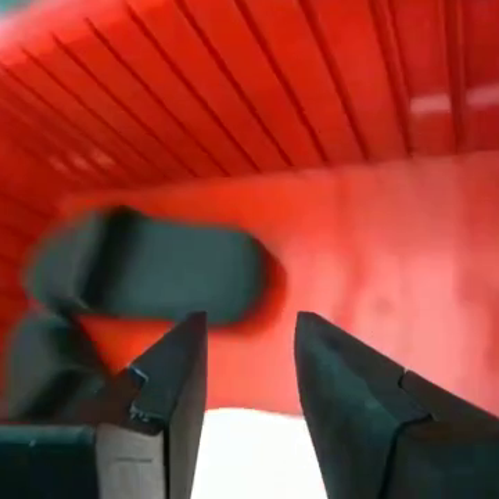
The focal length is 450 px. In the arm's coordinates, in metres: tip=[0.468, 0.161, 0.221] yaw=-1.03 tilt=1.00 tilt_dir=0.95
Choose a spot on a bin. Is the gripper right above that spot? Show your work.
Bin: at (412, 133)
Where the gripper would land: (421, 440)
Gap right in the picture ≈ 0.044 m
Gap up in the picture ≈ 0.188 m
Picture right, in the arm's axes = (cos(yaw), sin(yaw)) = (cos(-1.03), sin(-1.03)) = (0.515, -0.857)
Picture up, in the arm's axes = (-sin(yaw), cos(yaw)) = (0.857, 0.515)
Move = gap right × picture right + gap up × picture up = 0.044 × (0.515, -0.857) + 0.188 × (0.857, 0.515) = (0.184, 0.059) m
Goal = tip + move = (0.468, 0.161) + (0.184, 0.059) = (0.652, 0.220) m
Distance to move = √(0.184² + 0.059²) = 0.193 m
Lined up (within 0.02 m)? 0.193 ≥ 0.02, so no
